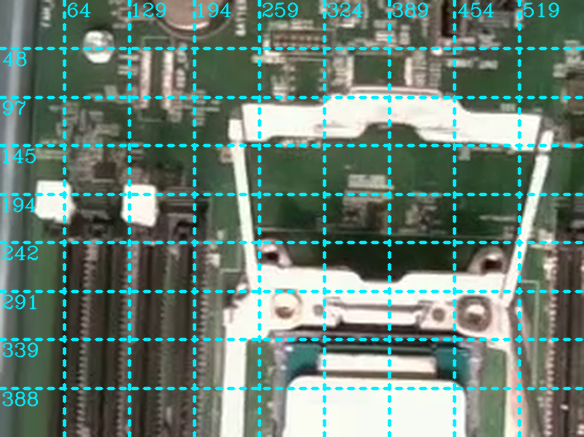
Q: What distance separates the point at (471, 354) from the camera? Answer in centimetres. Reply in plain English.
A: About 19.8 cm.
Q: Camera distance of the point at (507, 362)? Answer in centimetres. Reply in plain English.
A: The point at (507, 362) sits about 20.0 cm away.
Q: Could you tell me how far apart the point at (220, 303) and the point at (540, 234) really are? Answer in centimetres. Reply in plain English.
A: It comes to 8.2 cm.
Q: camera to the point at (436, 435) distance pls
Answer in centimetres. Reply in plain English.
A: Estimated at 19.3 cm.
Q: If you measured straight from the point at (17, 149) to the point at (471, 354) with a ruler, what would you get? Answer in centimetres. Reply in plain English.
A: Around 12.4 cm.
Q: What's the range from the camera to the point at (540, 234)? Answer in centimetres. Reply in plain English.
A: It's roughly 20.1 cm from the lens.
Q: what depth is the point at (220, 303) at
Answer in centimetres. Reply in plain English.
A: I'd say 20.6 cm.
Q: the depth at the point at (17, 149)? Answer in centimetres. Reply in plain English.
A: I'd estimate 20.6 cm.
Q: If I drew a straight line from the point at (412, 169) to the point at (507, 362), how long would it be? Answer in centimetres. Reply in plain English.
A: About 5.4 cm.
